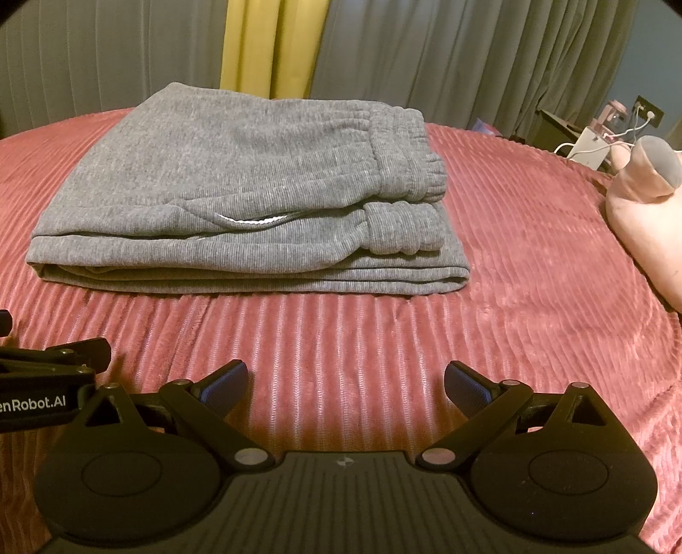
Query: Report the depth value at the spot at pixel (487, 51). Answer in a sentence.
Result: Its depth is about 90.3 cm.
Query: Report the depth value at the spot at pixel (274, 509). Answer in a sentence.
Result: Its depth is about 4.0 cm.
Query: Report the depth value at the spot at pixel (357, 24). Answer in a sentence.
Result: Its depth is about 82.5 cm.
